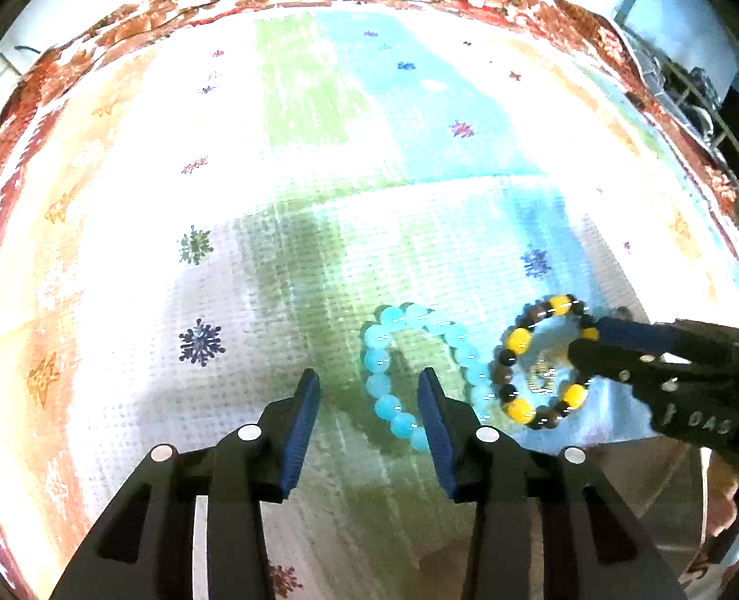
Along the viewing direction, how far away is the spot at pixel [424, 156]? The spot at pixel [424, 156] has a depth from the camera of 7.1 inches.
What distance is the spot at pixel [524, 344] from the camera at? The estimated depth of the spot at pixel [524, 344] from the camera is 5.7 inches.
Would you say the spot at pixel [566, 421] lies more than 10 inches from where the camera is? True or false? false
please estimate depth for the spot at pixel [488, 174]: The picture puts the spot at pixel [488, 174] at a depth of 7.2 inches.
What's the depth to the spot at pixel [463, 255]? The camera sees the spot at pixel [463, 255] at a depth of 6.3 inches.
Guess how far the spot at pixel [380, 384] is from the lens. From where the picture was taken, the spot at pixel [380, 384] is about 5.2 inches away.
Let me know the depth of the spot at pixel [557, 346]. The spot at pixel [557, 346] appears at a camera distance of 5.9 inches.
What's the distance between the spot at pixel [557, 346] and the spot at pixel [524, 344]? Straight-line distance, the spot at pixel [557, 346] to the spot at pixel [524, 344]: 1.1 inches.
